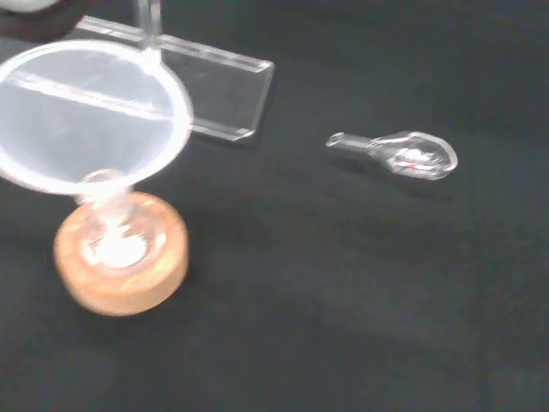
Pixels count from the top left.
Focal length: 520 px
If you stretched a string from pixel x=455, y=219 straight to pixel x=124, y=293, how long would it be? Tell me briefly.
Looks like 26 centimeters.
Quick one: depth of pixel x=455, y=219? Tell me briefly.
Somewhere near 43 centimeters.
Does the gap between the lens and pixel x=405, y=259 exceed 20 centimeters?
Yes
